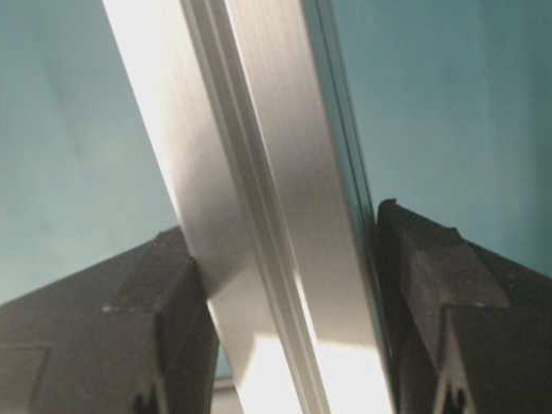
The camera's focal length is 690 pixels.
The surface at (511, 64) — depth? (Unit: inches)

Its depth is about 16.1 in.

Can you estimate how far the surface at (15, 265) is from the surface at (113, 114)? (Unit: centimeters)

14.5 cm or so.

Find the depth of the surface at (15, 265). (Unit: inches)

It's about 19.6 in away.

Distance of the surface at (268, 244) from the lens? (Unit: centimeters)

That's 12.1 cm.

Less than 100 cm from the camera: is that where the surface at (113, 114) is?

yes

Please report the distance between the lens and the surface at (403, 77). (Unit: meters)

Roughly 0.416 m.

